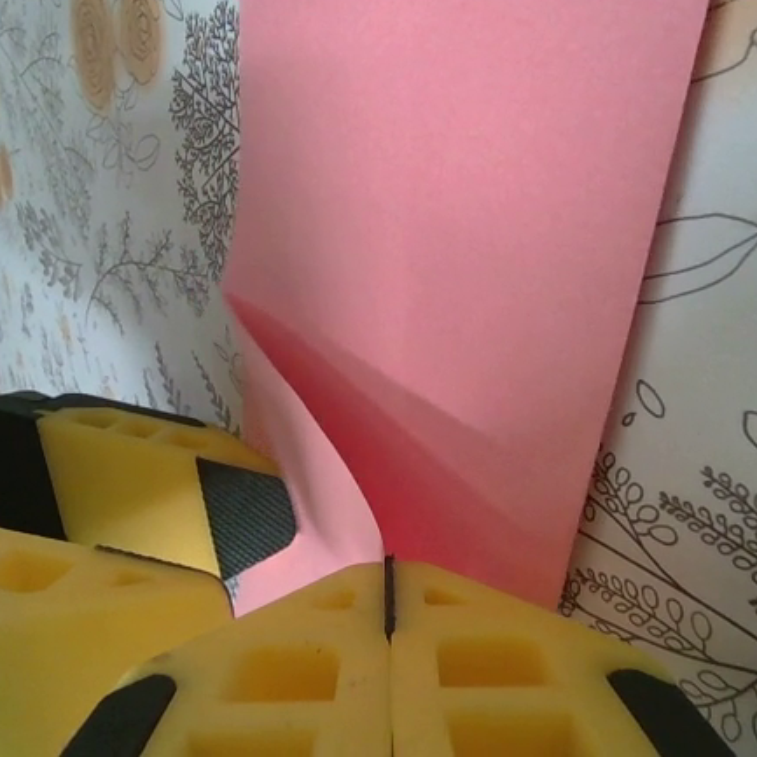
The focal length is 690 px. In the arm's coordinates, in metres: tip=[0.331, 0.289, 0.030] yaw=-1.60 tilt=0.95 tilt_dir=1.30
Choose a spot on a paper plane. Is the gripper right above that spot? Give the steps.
Paper plane: pixel (464, 233)
Where the gripper would land: (473, 557)
Error right in the image ≈ -0.002 m
Error up in the image ≈ 0.048 m
Image right, in the arm's axes = (cos(yaw), sin(yaw)) = (cos(-1.60), sin(-1.60)) = (-0.029, -1.000)
Image up, in the arm's axes = (-sin(yaw), cos(yaw)) = (1.000, -0.029)
Move = error right × image right + error up × image up = -0.002 × (-0.029, -1.000) + 0.048 × (1.000, -0.029) = (0.048, 0.001) m
Goal = tip + move = (0.331, 0.289) + (0.048, 0.001) = (0.379, 0.290) m
Distance to move = √(0.048² + 0.001²) = 0.048 m
Lined up (within 0.02 m)? 0.048 ≥ 0.02, so no
